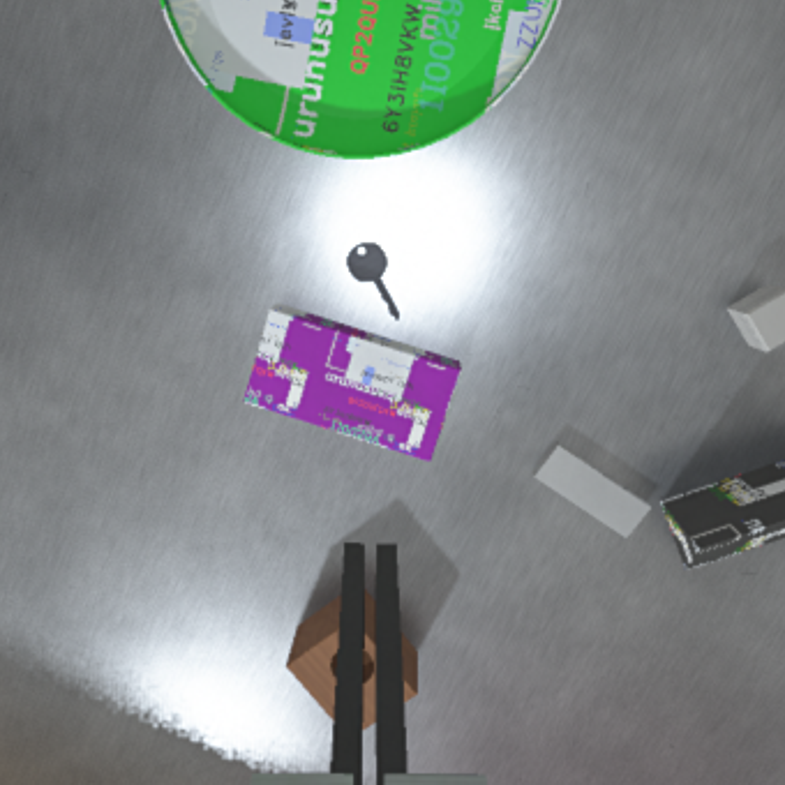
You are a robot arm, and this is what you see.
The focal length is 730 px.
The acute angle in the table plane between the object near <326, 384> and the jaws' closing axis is 17 degrees.
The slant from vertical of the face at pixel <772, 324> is 89 degrees.
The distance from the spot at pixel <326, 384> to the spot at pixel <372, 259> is 7.8 cm.
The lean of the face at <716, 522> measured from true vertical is 0 degrees.
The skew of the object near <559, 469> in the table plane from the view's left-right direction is 34 degrees.
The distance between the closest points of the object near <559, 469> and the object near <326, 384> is 6.4 cm.
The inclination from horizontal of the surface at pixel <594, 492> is 0 degrees.
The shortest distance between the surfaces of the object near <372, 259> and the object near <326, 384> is 1.2 cm.
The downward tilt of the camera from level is 76 degrees.
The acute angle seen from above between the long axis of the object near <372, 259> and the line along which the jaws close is 53 degrees.
